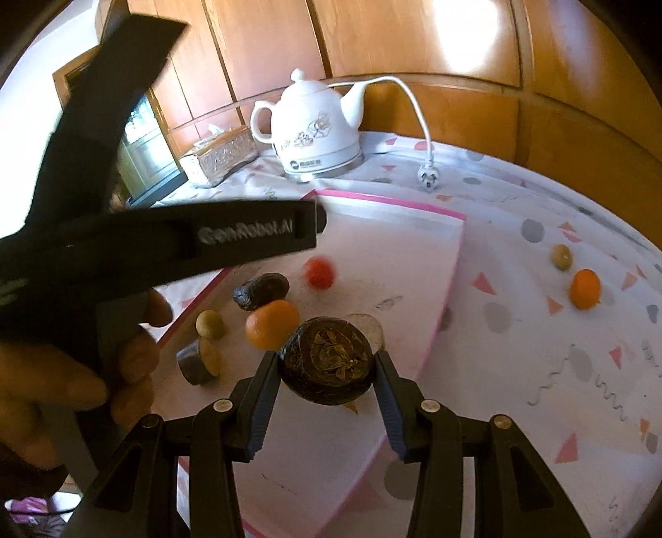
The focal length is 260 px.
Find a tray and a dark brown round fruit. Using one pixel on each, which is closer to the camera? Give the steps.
Tray: at (394, 251), depth ≈ 23.9 cm
Dark brown round fruit: at (327, 359), depth ≈ 10.7 cm
Depths: 10.7 < 23.9
Closer to the camera: dark brown round fruit
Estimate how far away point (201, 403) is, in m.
0.17
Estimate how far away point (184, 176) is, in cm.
71.3
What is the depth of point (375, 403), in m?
0.15
